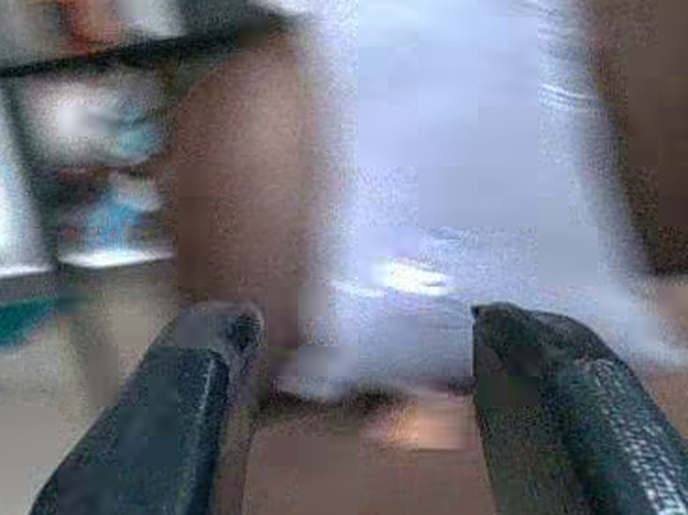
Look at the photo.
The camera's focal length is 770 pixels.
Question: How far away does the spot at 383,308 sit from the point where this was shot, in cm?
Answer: 57.1

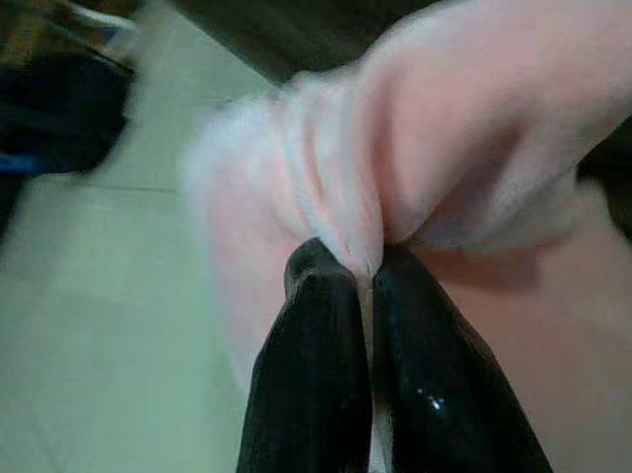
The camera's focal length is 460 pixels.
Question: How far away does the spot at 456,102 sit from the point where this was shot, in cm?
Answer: 6.8

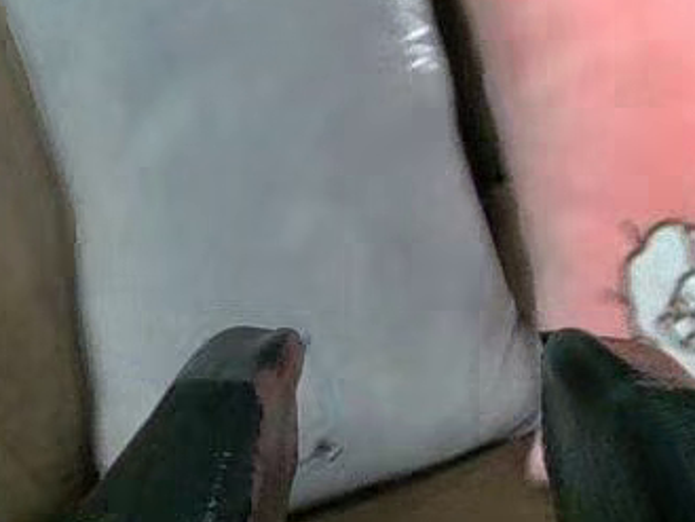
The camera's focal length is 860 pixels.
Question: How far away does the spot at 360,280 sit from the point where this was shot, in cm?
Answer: 43.8

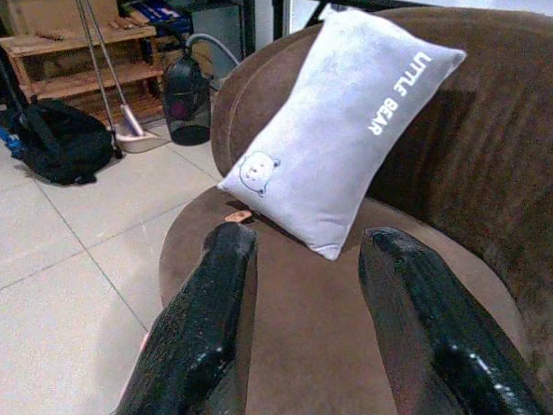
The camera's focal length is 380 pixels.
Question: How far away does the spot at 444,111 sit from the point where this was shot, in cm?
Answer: 68.2

